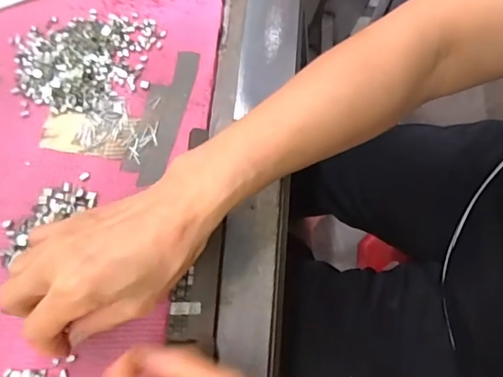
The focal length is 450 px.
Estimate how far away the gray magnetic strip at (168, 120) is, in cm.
37.2
